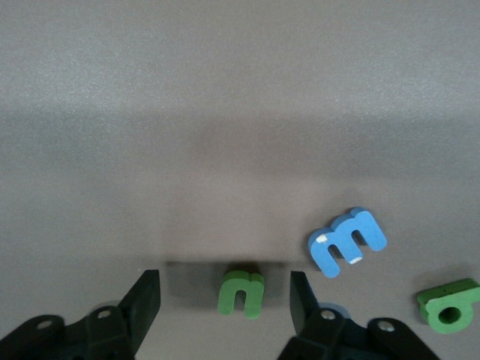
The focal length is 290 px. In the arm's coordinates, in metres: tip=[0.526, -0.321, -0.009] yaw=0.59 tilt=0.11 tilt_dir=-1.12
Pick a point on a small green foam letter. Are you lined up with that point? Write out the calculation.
Small green foam letter: at (237, 280)
Going straight down, the gripper lands at: (224, 293)
Error right in the picture ≈ 0.008 m
Error up in the picture ≈ 0.012 m
Picture right, in the arm's axes = (cos(yaw), sin(yaw)) = (cos(0.59), sin(0.59)) = (0.831, 0.556)
Picture up, in the arm's axes = (-sin(yaw), cos(yaw)) = (-0.556, 0.831)
Move = error right × picture right + error up × picture up = 0.008 × (0.831, 0.556) + 0.012 × (-0.556, 0.831) = (0.000, 0.014) m
Goal = tip + move = (0.526, -0.321) + (0.000, 0.014) = (0.526, -0.307) m
Distance to move = √(0.000² + 0.014²) = 0.014 m
Lined up (within 0.02 m)? 0.014 < 0.02, so yes
